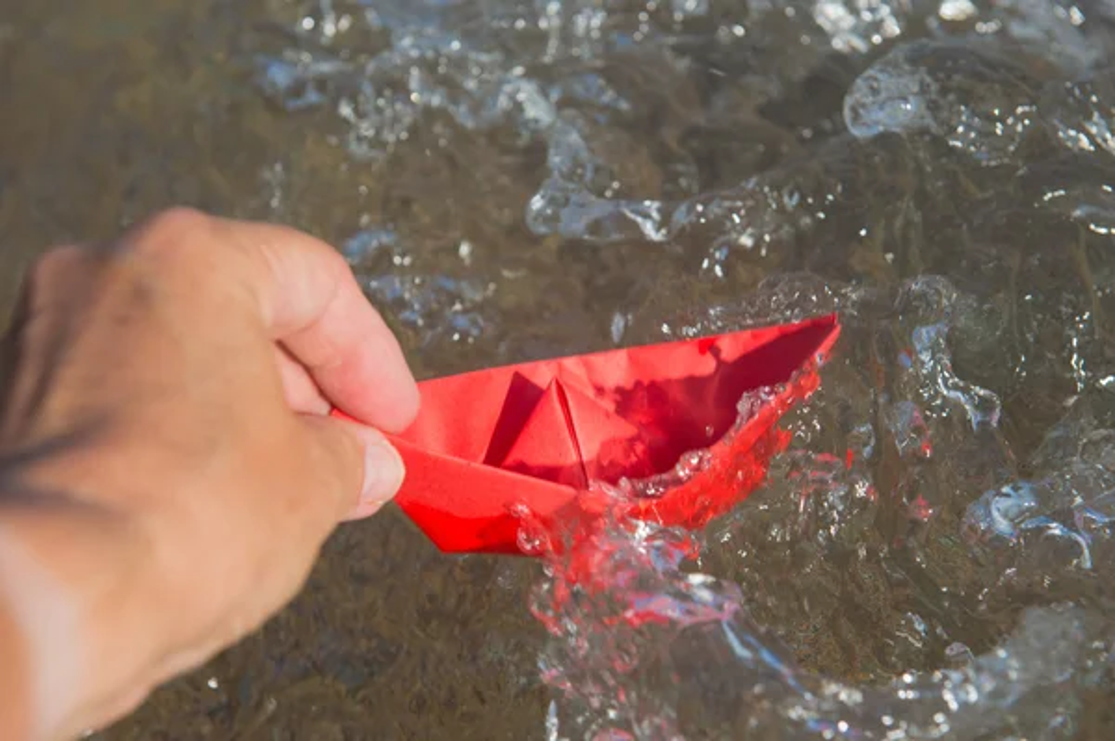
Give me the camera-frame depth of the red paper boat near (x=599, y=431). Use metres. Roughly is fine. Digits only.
0.55
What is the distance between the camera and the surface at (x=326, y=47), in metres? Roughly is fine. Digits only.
0.80
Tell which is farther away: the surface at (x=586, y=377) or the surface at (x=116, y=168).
surface at (x=116, y=168)
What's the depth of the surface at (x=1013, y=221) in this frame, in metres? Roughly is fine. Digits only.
0.68
